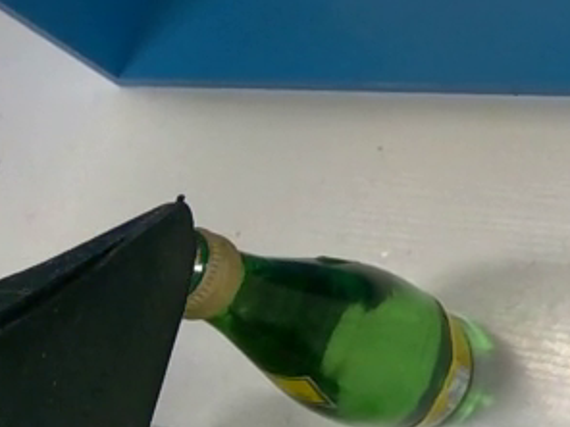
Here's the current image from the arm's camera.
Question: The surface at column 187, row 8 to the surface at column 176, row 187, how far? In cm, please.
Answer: 15.1 centimetres

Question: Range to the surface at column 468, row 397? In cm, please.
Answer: 37.2 centimetres

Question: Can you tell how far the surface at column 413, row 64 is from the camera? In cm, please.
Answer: 45.5 centimetres

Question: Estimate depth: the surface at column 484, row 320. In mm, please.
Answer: 382 millimetres

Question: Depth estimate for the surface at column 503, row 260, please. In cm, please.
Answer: 38.6 centimetres

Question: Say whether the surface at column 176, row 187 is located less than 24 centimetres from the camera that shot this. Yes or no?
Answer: no

